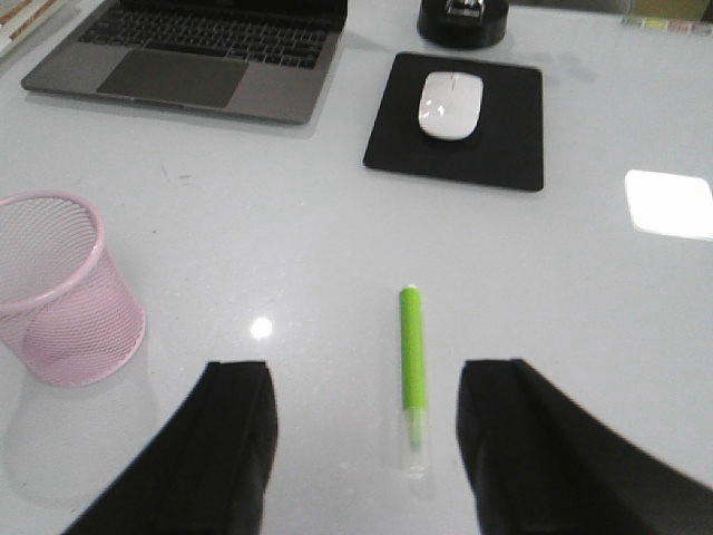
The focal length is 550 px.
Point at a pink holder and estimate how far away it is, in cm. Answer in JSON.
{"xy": [72, 320], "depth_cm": 31.9}
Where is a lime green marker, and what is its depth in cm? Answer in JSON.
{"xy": [409, 298], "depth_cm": 39.7}
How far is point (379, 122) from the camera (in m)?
0.547
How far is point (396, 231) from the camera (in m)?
0.457
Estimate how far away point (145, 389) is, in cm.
36.5
